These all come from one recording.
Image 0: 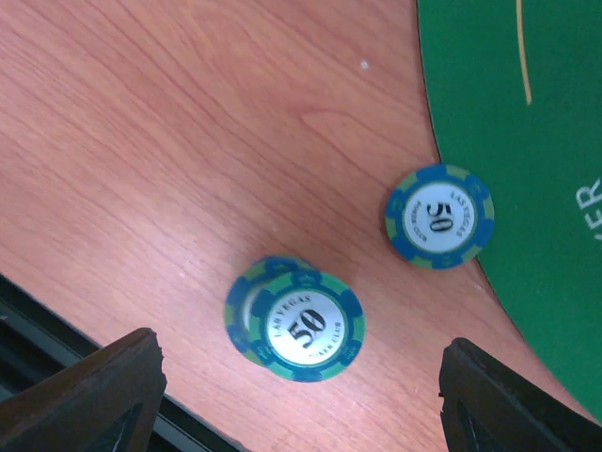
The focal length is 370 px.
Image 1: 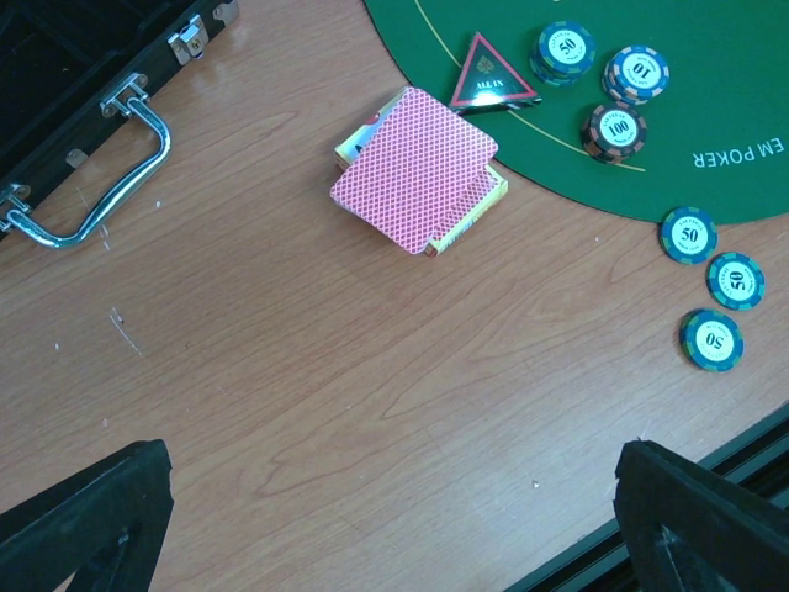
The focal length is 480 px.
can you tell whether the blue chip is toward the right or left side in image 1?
right

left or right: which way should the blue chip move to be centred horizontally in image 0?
left

